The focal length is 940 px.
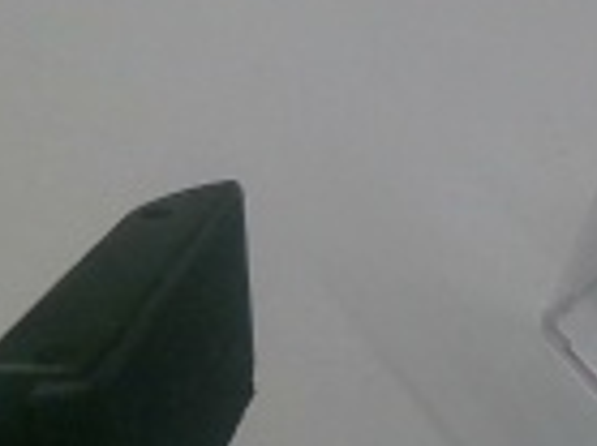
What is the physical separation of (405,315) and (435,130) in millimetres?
69

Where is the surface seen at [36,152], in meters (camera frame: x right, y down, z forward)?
(-0.076, -0.022, 0.295)

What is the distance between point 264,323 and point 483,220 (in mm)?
74

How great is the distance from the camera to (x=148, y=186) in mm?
288

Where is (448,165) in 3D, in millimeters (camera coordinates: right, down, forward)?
(49, -19, 295)

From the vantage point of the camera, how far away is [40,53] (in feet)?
1.038

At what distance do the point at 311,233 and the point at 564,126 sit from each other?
0.096m

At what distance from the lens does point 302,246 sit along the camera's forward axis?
278 mm

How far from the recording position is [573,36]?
1.074ft

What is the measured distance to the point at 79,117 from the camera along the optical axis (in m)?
0.302

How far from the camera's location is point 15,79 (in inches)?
12.21

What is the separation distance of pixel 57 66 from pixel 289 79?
0.240ft

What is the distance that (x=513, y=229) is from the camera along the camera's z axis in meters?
0.282

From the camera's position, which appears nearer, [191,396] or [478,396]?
[191,396]

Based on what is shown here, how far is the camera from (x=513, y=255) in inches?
10.90

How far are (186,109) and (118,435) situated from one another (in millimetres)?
242

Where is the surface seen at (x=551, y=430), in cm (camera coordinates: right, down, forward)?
(6.9, 5.6, 24.7)

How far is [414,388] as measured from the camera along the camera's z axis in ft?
0.833

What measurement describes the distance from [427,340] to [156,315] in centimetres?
19.4
